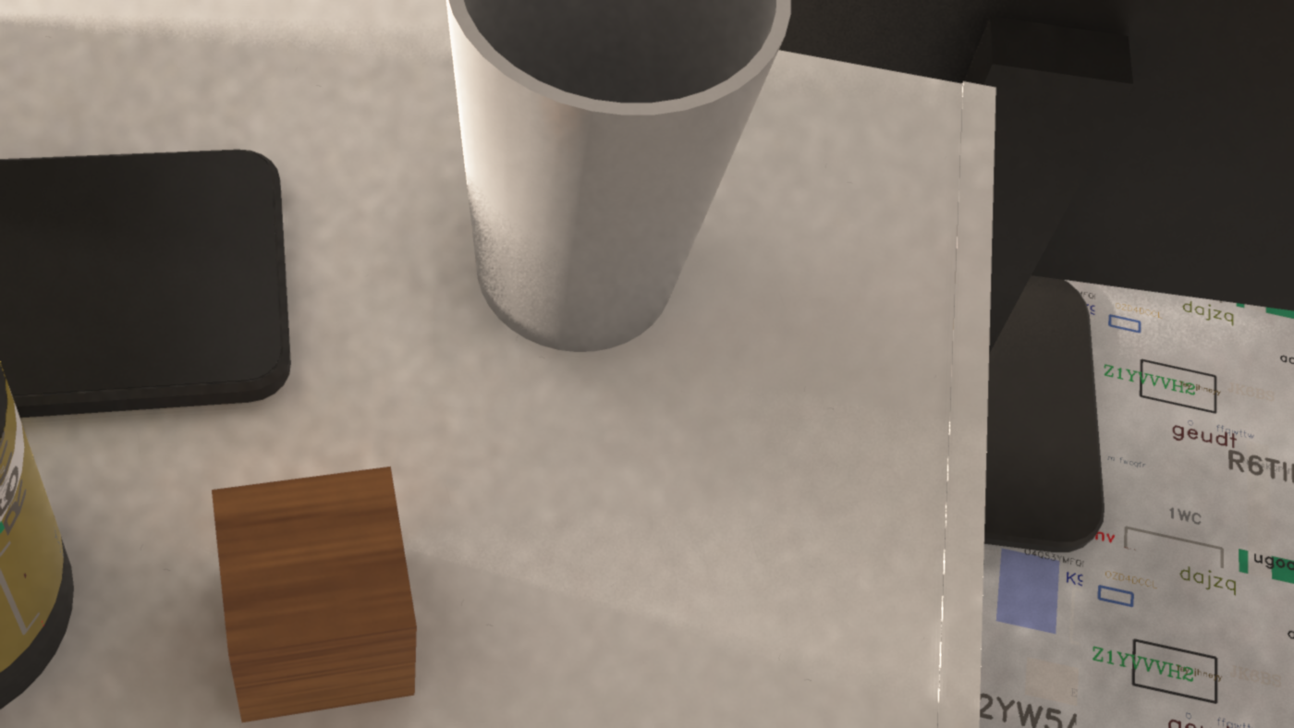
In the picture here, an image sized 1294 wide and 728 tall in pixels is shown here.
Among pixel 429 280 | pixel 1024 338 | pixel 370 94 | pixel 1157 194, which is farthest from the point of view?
pixel 1024 338

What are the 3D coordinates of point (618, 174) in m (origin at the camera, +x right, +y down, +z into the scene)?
(-0.006, -0.038, 0.353)

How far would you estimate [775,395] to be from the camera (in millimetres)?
424

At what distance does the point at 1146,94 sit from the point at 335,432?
0.428 metres

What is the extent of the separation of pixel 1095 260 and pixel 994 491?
138 mm

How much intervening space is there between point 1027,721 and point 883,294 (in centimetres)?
43.8

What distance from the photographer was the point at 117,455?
1.293 feet

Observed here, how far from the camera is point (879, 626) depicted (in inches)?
15.53

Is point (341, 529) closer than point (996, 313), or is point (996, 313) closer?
point (341, 529)

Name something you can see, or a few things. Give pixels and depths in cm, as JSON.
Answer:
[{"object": "cup", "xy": [597, 170], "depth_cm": 35.2}]

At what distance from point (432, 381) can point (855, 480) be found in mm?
103

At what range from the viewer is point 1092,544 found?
0.879 meters

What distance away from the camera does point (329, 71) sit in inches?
18.18

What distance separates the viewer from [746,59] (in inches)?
14.76

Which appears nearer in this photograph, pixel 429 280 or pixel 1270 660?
pixel 429 280

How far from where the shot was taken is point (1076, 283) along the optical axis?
38.10 inches

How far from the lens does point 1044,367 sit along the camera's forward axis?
3.025ft

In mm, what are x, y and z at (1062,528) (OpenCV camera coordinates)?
(207, 82, 870)
